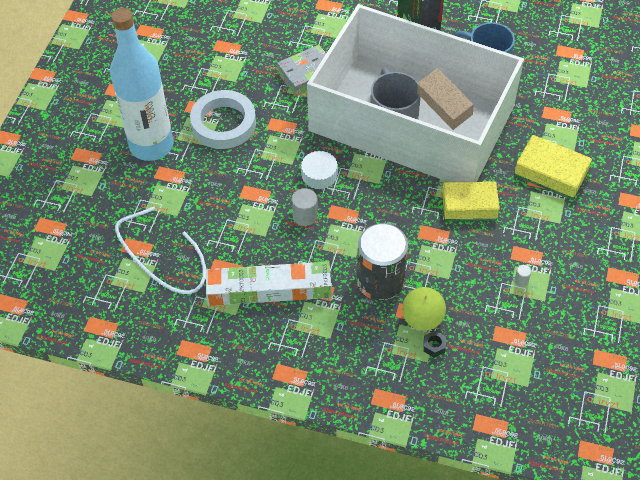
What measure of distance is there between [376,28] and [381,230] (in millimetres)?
441

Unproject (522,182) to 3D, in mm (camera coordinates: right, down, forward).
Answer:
(335, -95, 1779)

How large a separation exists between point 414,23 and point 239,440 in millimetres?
1004

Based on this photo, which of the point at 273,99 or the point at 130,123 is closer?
the point at 130,123

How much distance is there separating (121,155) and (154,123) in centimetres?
11.4

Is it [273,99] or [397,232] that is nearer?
[397,232]

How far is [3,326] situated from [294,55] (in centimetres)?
68.7

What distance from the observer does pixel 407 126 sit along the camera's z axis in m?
1.715

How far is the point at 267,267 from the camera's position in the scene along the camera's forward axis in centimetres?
165.2

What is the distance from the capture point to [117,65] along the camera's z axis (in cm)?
164.8

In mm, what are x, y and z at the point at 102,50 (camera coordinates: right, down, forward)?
(-395, -345, 1955)

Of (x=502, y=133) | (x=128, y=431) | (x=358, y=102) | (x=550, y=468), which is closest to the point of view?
(x=550, y=468)

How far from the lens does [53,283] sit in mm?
1682

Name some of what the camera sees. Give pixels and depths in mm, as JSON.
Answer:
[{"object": "bottle", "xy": [139, 92], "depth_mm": 1672}, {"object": "box", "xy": [268, 283], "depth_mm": 1636}]

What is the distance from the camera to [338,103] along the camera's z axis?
1.749 m

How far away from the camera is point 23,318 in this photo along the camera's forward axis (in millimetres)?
1648

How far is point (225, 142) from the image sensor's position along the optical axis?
5.945 feet

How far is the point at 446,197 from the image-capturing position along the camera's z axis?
5.648ft
